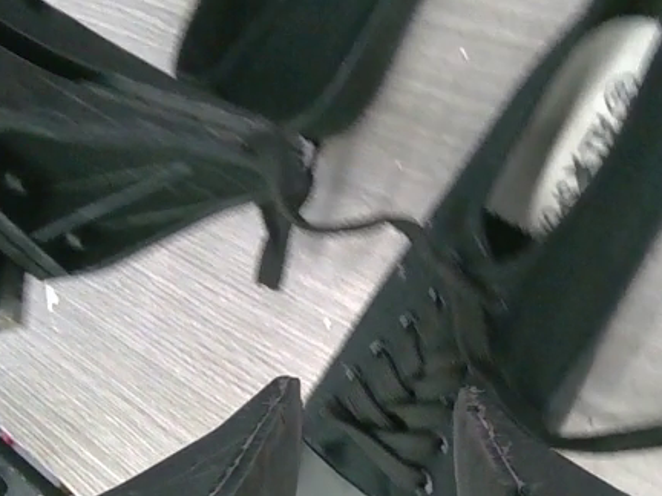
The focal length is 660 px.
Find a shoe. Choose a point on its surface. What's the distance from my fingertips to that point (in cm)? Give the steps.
Where the fingertips would meet: at (374, 392), depth ≈ 14.9 cm
Shoe: at (540, 192), depth ≈ 22.6 cm
Ahead = object depth - fingertip depth = 22.6 - 14.9 = 7.7 cm
Right of the fingertips ≈ 5.5 cm
Down from the fingertips ≈ -6.0 cm
Distance = √(ahead² + right² + down²) = √(7.7² + 5.5² + (-6.0)²) = 11.2 cm
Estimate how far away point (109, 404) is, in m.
0.377
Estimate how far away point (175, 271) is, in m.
0.351
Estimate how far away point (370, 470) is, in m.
0.248
